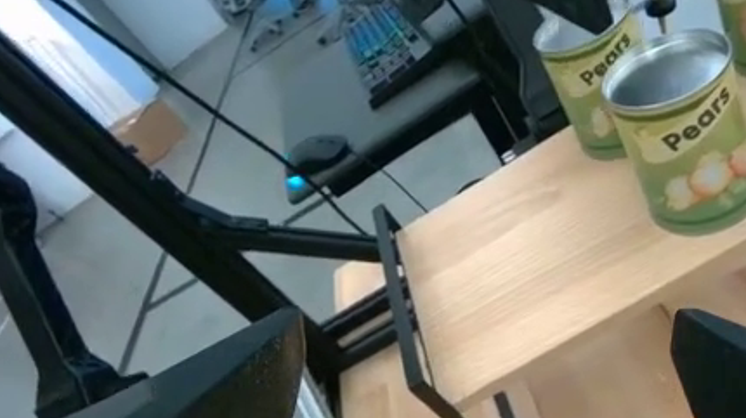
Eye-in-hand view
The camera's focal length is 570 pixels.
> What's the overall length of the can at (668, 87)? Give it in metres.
Approximately 0.116 metres.
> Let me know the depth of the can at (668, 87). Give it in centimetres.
Somewhere near 28.8 centimetres.
